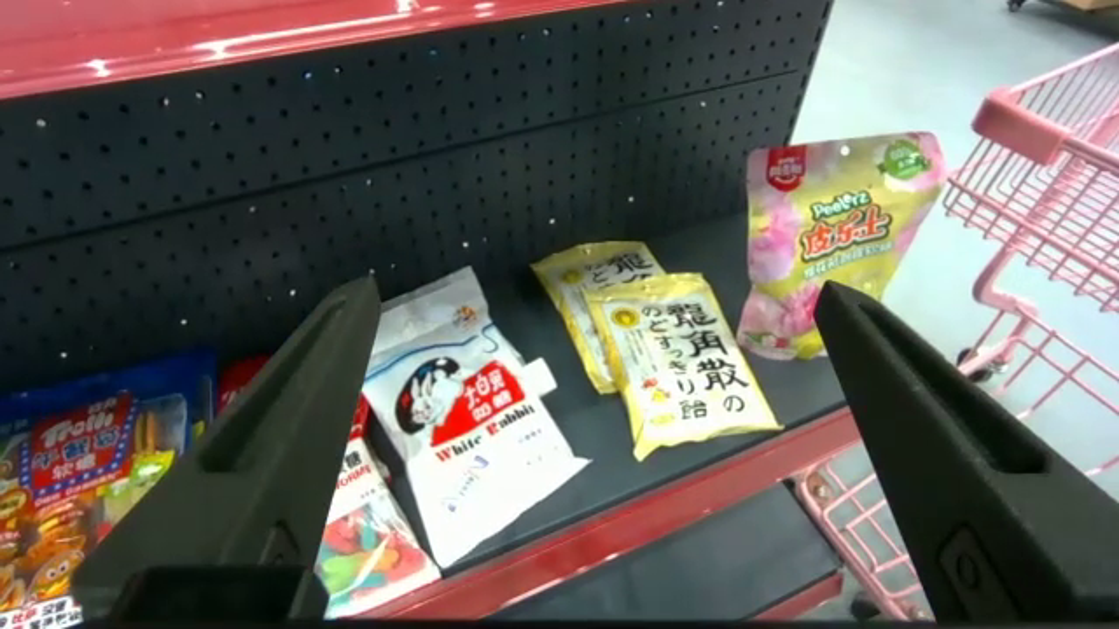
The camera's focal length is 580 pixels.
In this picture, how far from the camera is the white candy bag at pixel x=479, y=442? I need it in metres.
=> 0.453 m
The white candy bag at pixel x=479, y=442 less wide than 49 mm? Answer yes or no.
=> no
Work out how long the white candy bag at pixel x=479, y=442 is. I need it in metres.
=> 0.215 m
